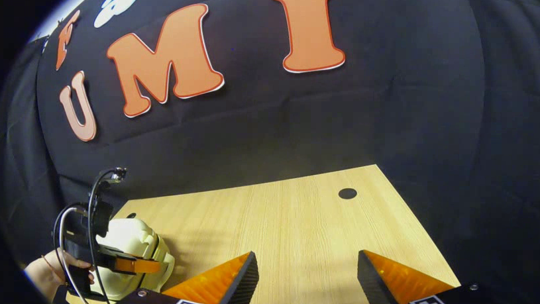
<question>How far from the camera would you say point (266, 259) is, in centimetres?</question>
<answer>41.7 centimetres</answer>
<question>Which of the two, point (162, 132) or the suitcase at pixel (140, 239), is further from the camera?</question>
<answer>point (162, 132)</answer>
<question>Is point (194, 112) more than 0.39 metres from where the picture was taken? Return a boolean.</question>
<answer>true</answer>
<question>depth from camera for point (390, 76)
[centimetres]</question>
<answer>50.3 centimetres</answer>
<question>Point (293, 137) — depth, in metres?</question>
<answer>0.622 metres</answer>
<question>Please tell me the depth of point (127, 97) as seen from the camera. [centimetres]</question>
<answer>54.3 centimetres</answer>
